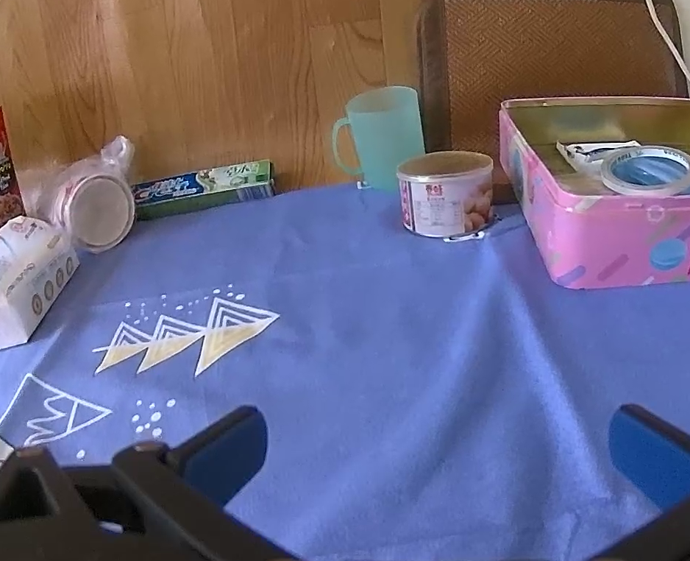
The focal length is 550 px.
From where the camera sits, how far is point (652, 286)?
1.126 ft

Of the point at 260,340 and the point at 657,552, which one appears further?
the point at 260,340

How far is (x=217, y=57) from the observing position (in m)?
0.627

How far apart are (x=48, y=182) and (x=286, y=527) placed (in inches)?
21.74

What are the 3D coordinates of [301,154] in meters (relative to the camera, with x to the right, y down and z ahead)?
(-0.058, -0.157, 0.685)

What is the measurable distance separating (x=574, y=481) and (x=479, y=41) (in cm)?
52.8

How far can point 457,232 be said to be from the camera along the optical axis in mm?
454

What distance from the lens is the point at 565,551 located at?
19.6 cm

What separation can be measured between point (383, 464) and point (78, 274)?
1.313ft

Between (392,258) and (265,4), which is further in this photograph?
(265,4)

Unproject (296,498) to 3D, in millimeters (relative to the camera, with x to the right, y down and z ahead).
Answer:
(-26, 102, 248)

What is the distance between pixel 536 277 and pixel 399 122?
27.2cm

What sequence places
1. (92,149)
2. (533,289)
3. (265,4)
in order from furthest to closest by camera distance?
(92,149), (265,4), (533,289)

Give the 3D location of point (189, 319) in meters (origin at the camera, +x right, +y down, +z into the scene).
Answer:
(-0.118, 0.028, 0.405)

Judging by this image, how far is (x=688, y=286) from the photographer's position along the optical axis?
33.6cm

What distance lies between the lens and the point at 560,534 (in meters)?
0.204

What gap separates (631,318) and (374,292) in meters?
0.179

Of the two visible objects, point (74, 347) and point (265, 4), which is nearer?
point (74, 347)

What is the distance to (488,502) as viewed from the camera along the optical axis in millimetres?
228

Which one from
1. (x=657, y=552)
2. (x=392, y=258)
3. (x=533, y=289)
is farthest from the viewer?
(x=392, y=258)

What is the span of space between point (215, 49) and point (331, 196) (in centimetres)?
24.2

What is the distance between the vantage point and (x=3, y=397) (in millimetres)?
345

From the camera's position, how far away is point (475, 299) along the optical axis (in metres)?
0.355
